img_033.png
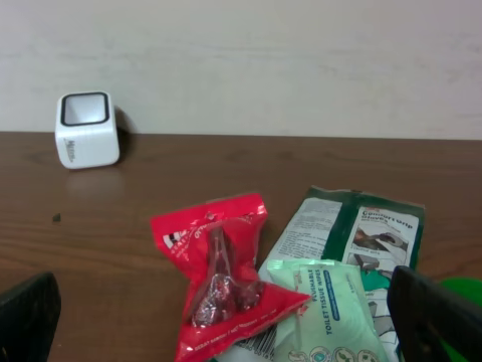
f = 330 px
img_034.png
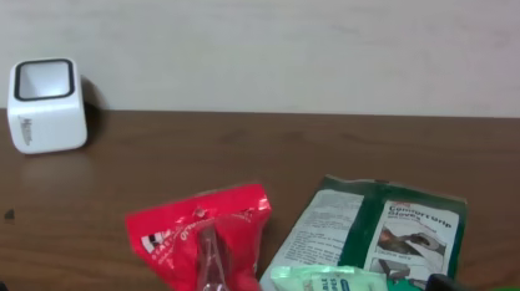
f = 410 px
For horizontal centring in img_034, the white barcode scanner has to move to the right.
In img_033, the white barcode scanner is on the left.
